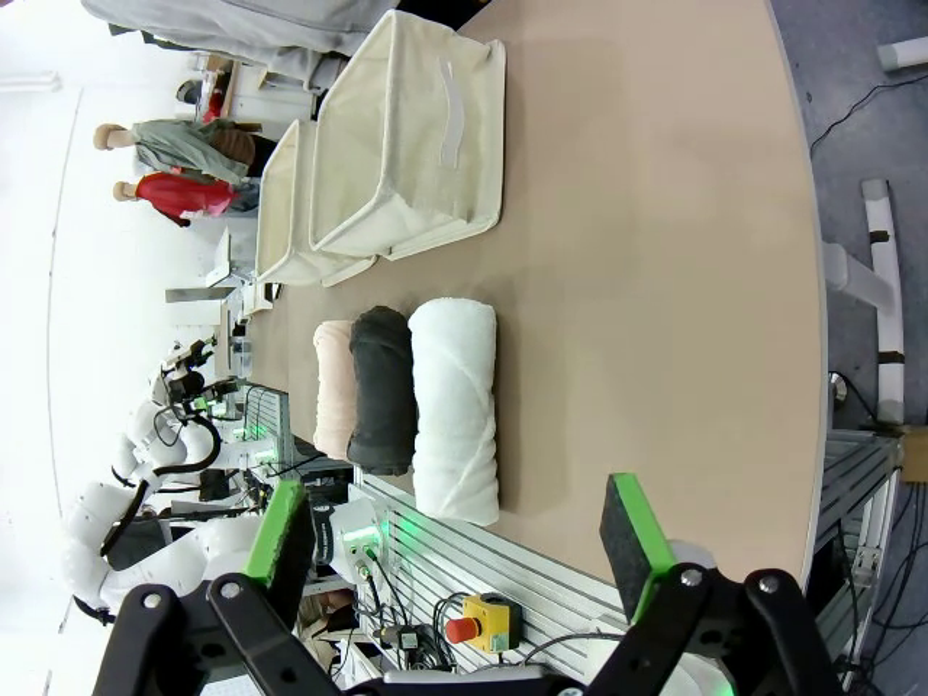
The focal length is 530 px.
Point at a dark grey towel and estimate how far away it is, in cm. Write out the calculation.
Position in the image: (382, 445)
Edge pixels: (382, 473), (384, 307)
Size in the image = √((384 - 382)² + (473 - 307)²) = 166 px
Real size ≈ 20.6 cm
Depth = focal length · real size / size in the image = 530 · 20.6 / 166 = 65.8 cm
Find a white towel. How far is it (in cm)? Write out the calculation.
Position in the image: (456, 485)
Edge pixels: (452, 299), (455, 519)
Size in the image = √((455 - 452)² + (519 - 299)²) = 220 px
Real size ≈ 20.6 cm
Depth = focal length · real size / size in the image = 530 · 20.6 / 220 = 49.6 cm
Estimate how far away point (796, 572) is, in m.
0.26
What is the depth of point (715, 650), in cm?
10.1
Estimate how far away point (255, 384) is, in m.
2.66
